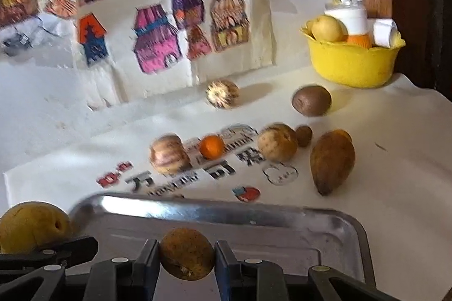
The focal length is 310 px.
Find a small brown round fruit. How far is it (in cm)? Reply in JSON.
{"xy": [186, 253], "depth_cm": 13.2}
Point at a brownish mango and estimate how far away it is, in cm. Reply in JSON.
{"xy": [331, 160], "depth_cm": 30.4}
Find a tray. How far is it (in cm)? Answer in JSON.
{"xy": [266, 220], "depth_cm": 29.8}
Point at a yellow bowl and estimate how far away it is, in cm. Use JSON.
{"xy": [353, 60], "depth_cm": 45.1}
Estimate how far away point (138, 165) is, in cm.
41.9
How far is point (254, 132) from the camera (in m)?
0.443
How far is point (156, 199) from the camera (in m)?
0.333
